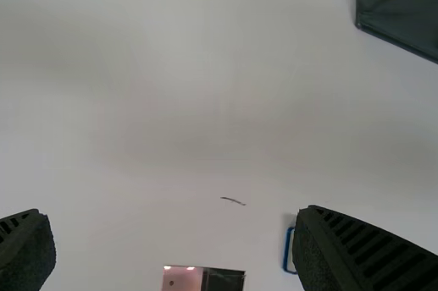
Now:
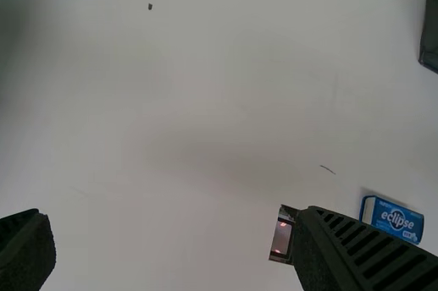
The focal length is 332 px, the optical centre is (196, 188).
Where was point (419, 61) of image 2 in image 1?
[356, 24]
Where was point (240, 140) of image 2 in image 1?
[89, 187]
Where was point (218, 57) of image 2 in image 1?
[36, 62]
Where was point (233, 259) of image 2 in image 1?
out of view
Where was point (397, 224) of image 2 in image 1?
hidden
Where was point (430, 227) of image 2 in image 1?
hidden
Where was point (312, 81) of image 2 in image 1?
[200, 76]
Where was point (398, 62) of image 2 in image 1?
[327, 29]
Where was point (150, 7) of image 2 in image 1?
out of view
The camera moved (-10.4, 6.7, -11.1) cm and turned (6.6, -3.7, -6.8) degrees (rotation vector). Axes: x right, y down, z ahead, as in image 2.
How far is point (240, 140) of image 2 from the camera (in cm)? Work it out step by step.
Match in image 1: (89, 187)
Lens distortion: small
Corrected for the turn = (89, 187) rotated by (-6.6, 3.7, 6.8) degrees = (110, 214)
Parallax in x = 110 - 240 = -130 px
Pixels from centre = 110 - 196 = -86 px
Depth = (focal length × move right - pixels from centre × move ahead) / parallax = (332 × (-10.4) - (-86) × (-11.1)) / (-130) = (-3452.8 - 954.6) / (-130) = -4407.4 / (-130) = 33.9 cm
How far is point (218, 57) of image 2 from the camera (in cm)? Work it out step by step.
Match in image 1: (36, 62)
Lens distortion: small
Corrected for the turn = (36, 62) rotated by (-6.6, 3.7, 6.8) degrees = (80, 91)
Parallax in x = 80 - 218 = -138 px
Pixels from centre = 80 - 196 = -116 px
Depth = (focal length × move right - pixels from centre × move ahead) / parallax = (332 × (-10.4) - (-116) × (-11.1)) / (-138) = (-3452.8 - 1287.6) / (-138) = -4740.4 / (-138) = 34.4 cm
